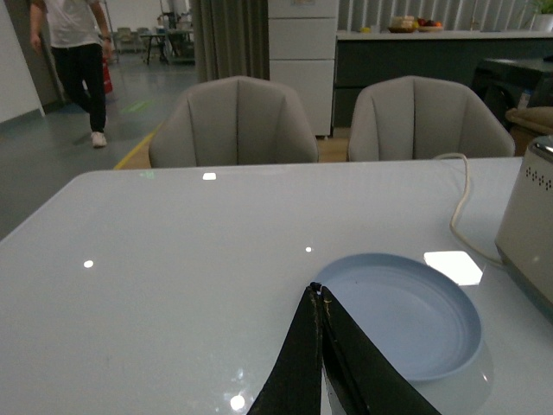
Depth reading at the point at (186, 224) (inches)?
24.9 in
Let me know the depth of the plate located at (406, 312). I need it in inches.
16.8 in
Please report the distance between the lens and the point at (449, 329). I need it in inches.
15.7 in
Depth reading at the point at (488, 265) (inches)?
19.7 in
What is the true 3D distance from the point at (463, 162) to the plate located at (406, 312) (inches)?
22.9 in
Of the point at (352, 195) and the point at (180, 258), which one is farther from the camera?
The point at (352, 195)
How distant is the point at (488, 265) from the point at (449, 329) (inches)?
6.3 in
